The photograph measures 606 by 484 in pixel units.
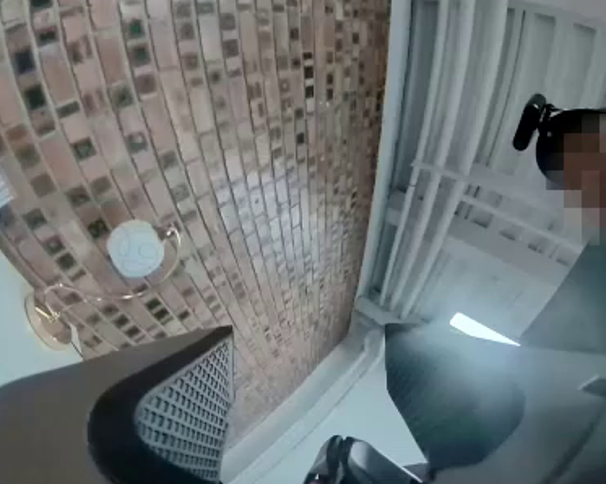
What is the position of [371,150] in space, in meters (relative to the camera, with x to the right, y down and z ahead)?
(0.398, -0.529, 1.324)

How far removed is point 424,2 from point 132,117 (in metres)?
1.871

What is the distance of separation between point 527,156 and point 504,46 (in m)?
0.737

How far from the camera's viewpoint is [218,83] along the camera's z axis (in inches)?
21.78

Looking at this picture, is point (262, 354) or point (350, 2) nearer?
point (350, 2)

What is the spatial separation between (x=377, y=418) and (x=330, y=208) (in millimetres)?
2357

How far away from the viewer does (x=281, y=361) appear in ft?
6.276

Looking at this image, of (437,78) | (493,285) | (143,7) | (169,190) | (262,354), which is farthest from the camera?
(493,285)

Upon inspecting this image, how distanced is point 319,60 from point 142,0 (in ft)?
2.006

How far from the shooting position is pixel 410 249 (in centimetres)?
187.1

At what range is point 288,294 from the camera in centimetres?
142.6

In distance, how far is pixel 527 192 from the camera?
117.8 cm

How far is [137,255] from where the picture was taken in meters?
0.491

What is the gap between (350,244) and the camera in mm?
1752

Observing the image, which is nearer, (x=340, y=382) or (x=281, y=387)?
(x=281, y=387)

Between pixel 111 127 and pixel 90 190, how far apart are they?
0.517 ft

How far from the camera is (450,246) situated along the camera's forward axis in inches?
71.26

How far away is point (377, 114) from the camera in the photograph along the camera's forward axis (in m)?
1.196

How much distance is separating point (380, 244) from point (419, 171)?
951 millimetres

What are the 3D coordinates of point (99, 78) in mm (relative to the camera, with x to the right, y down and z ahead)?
(-436, -323, 359)

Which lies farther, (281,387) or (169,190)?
(281,387)

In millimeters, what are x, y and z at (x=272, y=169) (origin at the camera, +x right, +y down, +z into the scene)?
(-114, -261, 860)

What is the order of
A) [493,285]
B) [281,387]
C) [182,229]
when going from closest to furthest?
[182,229], [493,285], [281,387]
